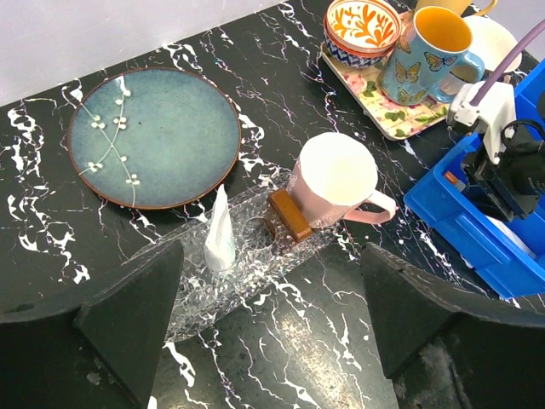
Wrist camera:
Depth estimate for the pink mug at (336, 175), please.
13.2 inches
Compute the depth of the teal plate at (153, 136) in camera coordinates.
17.3 inches
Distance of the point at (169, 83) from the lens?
18.2 inches
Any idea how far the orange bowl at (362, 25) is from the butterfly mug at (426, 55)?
5.9 inches
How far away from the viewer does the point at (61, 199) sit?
15.7 inches
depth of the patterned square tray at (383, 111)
20.7 inches
